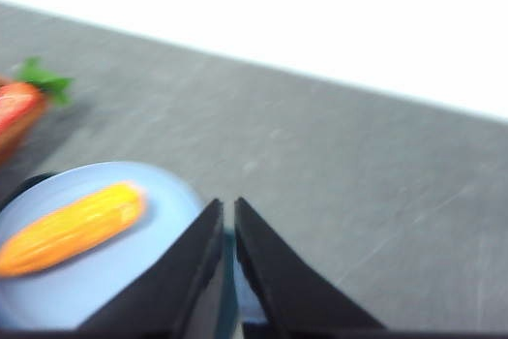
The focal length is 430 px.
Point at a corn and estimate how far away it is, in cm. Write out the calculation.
Position in the image: (69, 229)
Endpoints: (56, 210), (77, 254)
Span in the image = √((77 - 56)² + (254 - 210)²) = 49 px
Actual span ≈ 4.4 cm
Distance = focal length × actual span / span in the image = 430 × 4.4 / 49 = 38.6 cm
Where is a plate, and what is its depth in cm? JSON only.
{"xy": [54, 288], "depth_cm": 38.6}
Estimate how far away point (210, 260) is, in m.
0.089
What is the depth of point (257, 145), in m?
0.588
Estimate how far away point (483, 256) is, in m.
0.471
